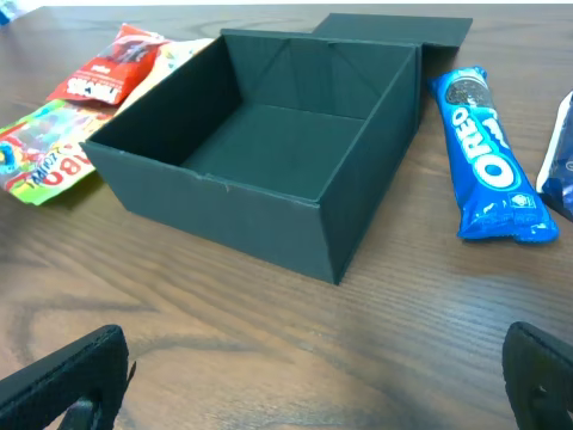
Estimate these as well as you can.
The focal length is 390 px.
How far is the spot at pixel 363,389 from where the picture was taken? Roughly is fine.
21 centimetres
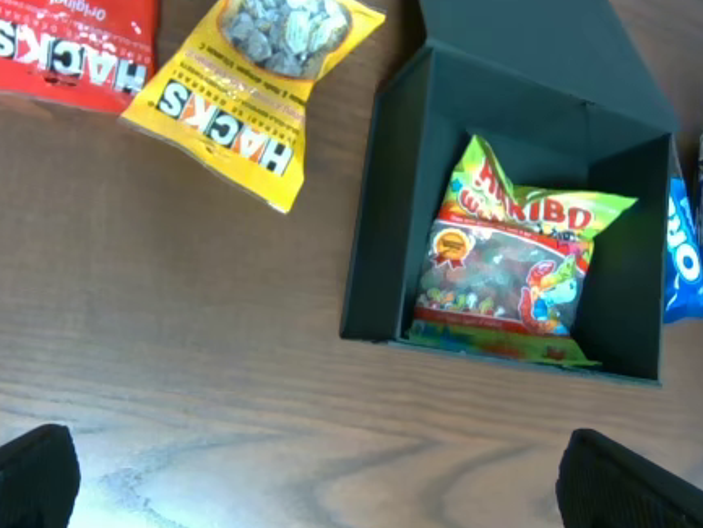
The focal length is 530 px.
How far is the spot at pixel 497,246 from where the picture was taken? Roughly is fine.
38 centimetres
